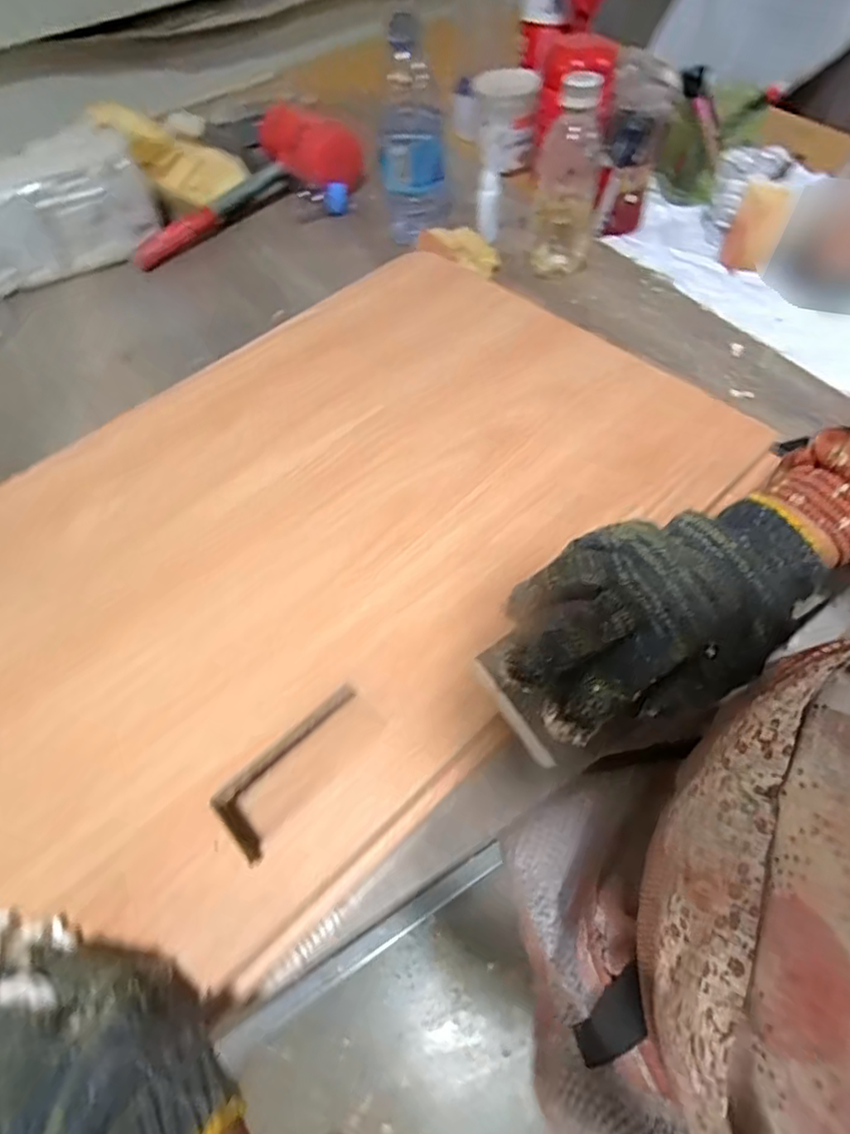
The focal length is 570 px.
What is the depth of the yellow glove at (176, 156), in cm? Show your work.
Endpoints: (88, 111), (243, 181)
True size ≈ 21.0 cm
Size in pixels = √((243 − 88)² + (181 − 111)²) = 170 px
Depth = focal length × true size ÷ size in pixels = 570 × 21.0 ÷ 170 = 70.4 cm
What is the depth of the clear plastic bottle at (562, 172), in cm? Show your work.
Endpoints: (580, 70), (561, 275)
True size ≈ 20.1 cm
Size in pixels = √((580 − 561)² + (275 − 70)²) = 206 px
Depth = focal length × true size ÷ size in pixels = 570 × 20.1 ÷ 206 = 55.6 cm
